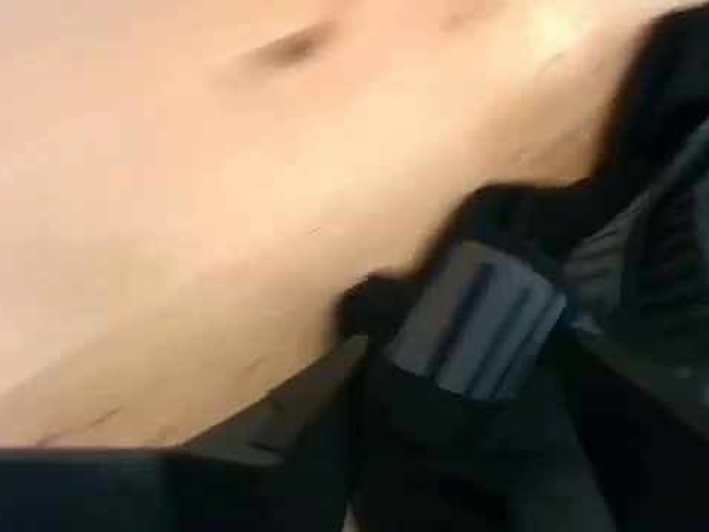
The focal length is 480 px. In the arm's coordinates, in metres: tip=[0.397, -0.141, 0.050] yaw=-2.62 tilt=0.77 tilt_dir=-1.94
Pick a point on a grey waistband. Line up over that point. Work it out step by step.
Grey waistband: at (482, 319)
Spot straight below the gripper: (463, 354)
Gap right in the image ≈ -0.006 m (measured in the arm's xy plane; from this camera angle, the point appears right of the landing spot)
Gap up in the image ≈ 0.008 m
Image right, in the arm's axes = (cos(yaw), sin(yaw)) = (cos(-2.62), sin(-2.62)) = (-0.867, -0.498)
Image up, in the arm's axes = (-sin(yaw), cos(yaw)) = (0.498, -0.867)
Move = gap right × image right + gap up × image up = -0.006 × (-0.867, -0.498) + 0.008 × (0.498, -0.867) = (0.009, -0.004) m
New position = tip + move = (0.397, -0.141) + (0.009, -0.004) = (0.406, -0.145) m
Length of the move = √(0.009² + (-0.004)²) = 0.010 m
Lined up before the move (within 0.02 m)? 0.010 < 0.02, so yes
